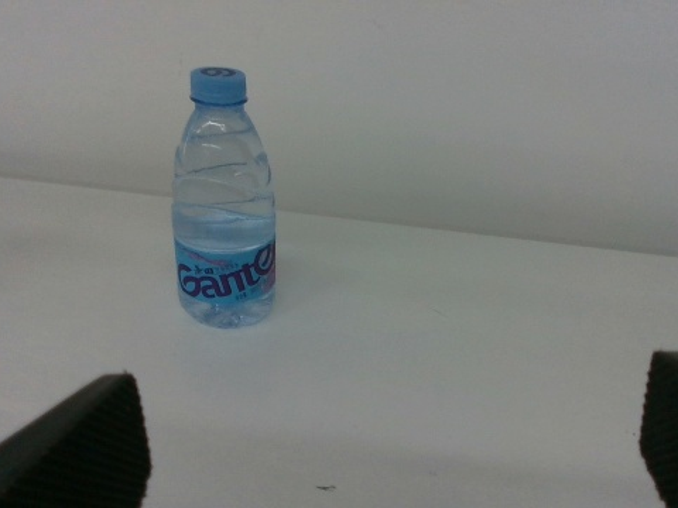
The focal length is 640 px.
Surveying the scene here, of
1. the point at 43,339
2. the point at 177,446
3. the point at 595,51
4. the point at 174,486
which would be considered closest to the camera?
the point at 174,486

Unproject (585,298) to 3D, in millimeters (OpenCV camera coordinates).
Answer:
(200, 36, 511)

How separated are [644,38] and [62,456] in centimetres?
58.1

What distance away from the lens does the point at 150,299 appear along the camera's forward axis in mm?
464

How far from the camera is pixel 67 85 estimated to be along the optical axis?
0.629 metres

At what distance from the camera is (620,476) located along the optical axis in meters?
0.350

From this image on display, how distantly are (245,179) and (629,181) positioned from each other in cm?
40.0

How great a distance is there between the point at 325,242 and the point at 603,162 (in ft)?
0.906

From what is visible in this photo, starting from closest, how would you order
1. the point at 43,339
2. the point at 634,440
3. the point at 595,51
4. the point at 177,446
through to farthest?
the point at 177,446 → the point at 634,440 → the point at 43,339 → the point at 595,51

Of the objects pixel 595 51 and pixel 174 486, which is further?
pixel 595 51

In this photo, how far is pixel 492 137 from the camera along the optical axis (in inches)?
23.70

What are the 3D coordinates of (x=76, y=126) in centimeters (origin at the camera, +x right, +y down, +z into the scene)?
(-26.0, -12.7, 64.8)

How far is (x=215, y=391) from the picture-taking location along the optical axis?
0.383 meters

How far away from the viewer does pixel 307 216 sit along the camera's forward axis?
1.992 feet

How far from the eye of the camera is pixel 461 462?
349 millimetres

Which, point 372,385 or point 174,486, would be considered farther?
point 372,385

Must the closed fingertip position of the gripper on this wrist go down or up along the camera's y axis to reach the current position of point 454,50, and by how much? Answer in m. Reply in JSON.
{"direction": "up", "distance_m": 0.215}

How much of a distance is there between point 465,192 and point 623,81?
0.172 meters

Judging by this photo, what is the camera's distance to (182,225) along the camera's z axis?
397 mm

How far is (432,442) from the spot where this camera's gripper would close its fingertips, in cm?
25.6

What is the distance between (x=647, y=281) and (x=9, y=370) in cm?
49.0

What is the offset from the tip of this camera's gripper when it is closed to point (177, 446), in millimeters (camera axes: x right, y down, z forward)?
(-97, 70, 225)

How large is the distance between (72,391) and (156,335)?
6.7 cm

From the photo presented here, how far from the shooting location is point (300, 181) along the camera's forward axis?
2.125ft

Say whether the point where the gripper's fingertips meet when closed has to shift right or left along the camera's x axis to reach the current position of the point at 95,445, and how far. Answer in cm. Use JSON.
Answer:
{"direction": "left", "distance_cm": 5.1}

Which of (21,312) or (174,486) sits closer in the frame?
(174,486)

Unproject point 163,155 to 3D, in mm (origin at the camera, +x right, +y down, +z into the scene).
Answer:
(-177, -99, 653)
